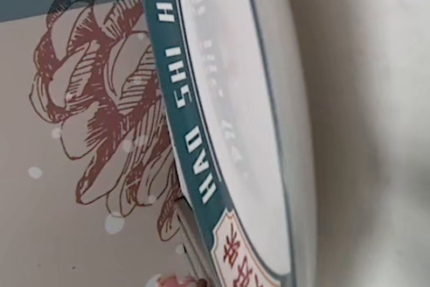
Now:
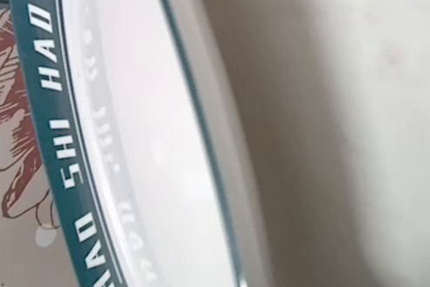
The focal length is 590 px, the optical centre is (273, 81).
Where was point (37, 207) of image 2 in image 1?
[107, 195]
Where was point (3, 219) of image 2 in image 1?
[77, 204]
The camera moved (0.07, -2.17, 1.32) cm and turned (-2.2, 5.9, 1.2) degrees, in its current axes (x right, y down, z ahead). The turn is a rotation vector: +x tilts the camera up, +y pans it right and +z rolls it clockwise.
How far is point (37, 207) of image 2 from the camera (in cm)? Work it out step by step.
In image 1: (107, 195)
Lens distortion: small, but non-square pixels can throw off triangulation
Depth by eye ≈ 52.3 cm
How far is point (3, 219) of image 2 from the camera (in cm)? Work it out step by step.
In image 1: (77, 204)
Lens distortion: small, but non-square pixels can throw off triangulation
Depth by eye ≈ 51.4 cm
